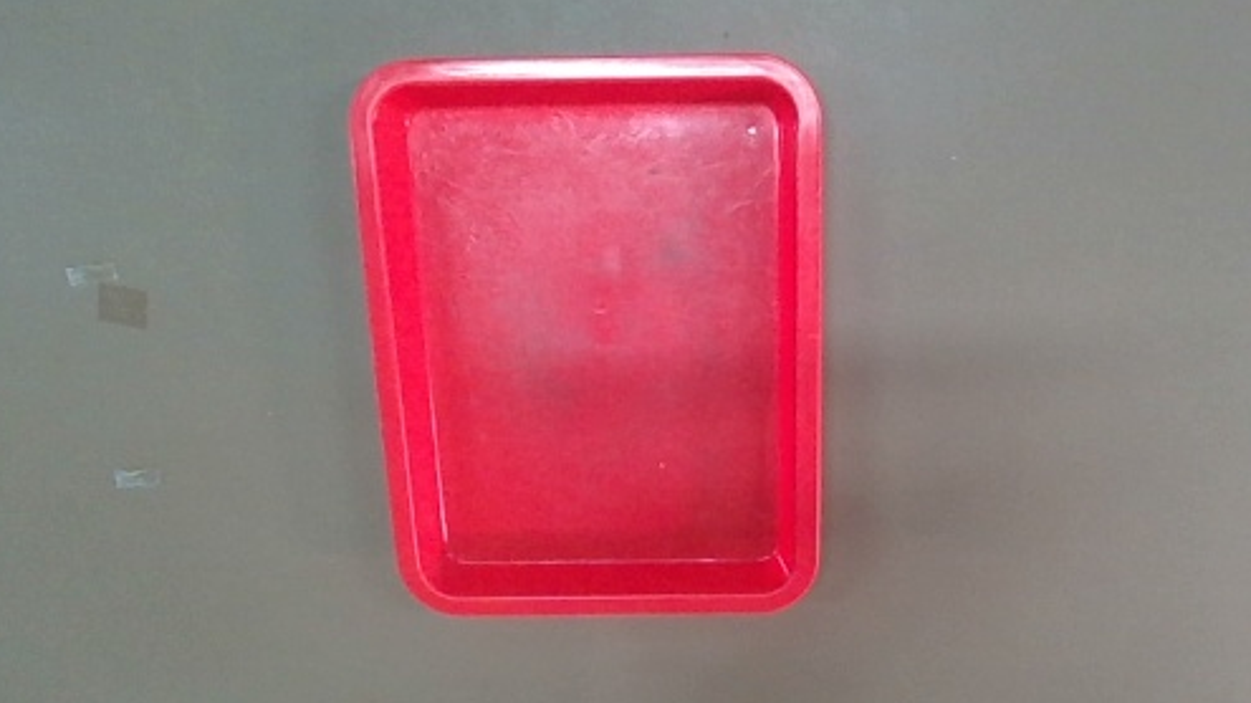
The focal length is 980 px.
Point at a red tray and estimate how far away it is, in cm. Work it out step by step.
Pixel: (595, 228)
Edge pixels: (585, 58), (593, 612)
Apparent span = sqrt((593 - 585)^2 + (612 - 58)^2) = 554 px
True span ≈ 33.0 cm
Distance = focal length * true span / apparent span = 980 * 33.0 / 554 = 58.4 cm
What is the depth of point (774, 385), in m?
0.608
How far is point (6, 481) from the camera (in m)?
0.632
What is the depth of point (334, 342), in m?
0.605
